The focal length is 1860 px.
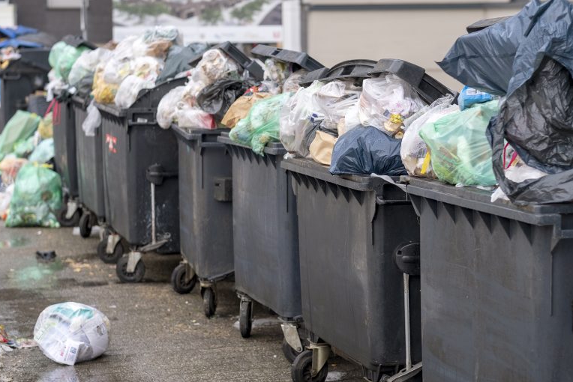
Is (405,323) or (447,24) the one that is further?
(447,24)

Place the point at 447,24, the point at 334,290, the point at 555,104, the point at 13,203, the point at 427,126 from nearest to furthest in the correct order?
the point at 555,104
the point at 427,126
the point at 334,290
the point at 13,203
the point at 447,24

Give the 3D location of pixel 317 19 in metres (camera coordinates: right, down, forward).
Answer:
(0.65, -3.60, 38.90)

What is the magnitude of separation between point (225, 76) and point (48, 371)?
10.2ft

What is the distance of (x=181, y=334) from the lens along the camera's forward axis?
37.5 ft

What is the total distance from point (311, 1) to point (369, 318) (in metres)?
31.3

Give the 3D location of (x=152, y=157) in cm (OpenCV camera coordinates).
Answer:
(-101, -25, 1396)

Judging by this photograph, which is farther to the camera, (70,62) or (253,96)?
(70,62)

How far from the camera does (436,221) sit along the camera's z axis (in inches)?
282

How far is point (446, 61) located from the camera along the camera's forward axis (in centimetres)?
693

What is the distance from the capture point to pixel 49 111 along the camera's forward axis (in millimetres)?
21985

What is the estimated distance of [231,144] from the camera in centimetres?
1113

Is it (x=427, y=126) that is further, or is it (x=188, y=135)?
(x=188, y=135)

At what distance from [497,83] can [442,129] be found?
1.66 feet

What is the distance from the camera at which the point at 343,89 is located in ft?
30.4

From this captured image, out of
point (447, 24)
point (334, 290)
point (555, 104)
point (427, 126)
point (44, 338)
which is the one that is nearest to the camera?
point (555, 104)

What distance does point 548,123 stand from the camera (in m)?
6.13

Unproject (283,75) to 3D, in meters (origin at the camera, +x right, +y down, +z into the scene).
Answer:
(-0.02, -0.73, 11.67)

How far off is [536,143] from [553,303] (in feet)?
1.82

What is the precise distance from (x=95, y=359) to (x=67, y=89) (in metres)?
8.36

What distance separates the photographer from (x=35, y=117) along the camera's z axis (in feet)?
77.8

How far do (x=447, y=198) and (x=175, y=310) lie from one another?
19.2 ft

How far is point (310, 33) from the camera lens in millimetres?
39158
